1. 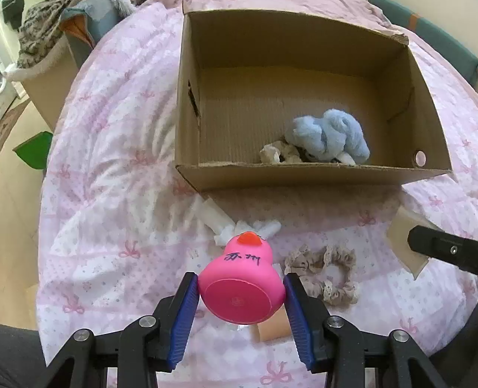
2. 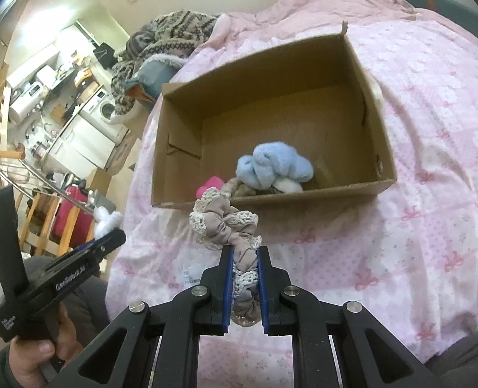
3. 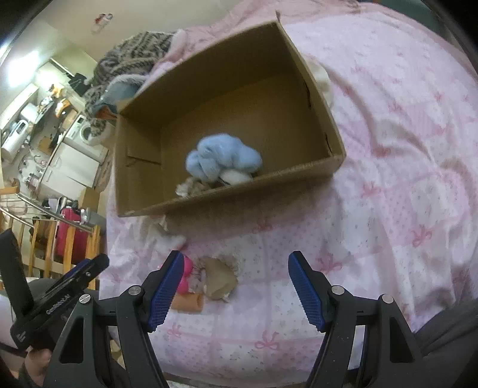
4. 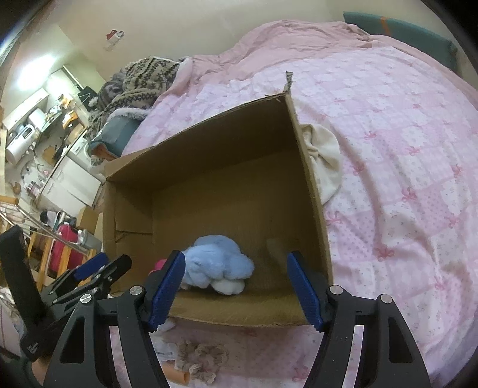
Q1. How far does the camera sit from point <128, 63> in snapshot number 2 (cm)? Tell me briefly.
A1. I'd say 76.5 centimetres.

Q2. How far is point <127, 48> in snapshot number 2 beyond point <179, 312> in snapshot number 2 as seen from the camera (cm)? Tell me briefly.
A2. By about 67.3 centimetres.

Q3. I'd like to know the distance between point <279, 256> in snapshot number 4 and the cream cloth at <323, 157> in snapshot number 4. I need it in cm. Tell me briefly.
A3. 15.5 centimetres or so.

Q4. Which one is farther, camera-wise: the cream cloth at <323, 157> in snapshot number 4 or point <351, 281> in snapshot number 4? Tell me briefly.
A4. The cream cloth at <323, 157> in snapshot number 4 is more distant.

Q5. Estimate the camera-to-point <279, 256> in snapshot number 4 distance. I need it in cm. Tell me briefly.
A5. 21.1 centimetres.

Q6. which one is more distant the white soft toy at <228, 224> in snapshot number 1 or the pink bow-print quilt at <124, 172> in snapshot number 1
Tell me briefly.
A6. The pink bow-print quilt is the farther one.

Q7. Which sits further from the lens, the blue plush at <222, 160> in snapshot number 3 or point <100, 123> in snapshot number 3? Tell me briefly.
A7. Point <100, 123> in snapshot number 3 is the farther one.

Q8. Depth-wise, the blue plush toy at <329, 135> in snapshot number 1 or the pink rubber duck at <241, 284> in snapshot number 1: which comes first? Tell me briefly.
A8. The pink rubber duck is closest.

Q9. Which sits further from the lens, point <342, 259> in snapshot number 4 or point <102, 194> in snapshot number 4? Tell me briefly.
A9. Point <102, 194> in snapshot number 4 lies farther out.

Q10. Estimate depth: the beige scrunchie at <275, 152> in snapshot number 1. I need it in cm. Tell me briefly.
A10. Roughly 22.2 centimetres.

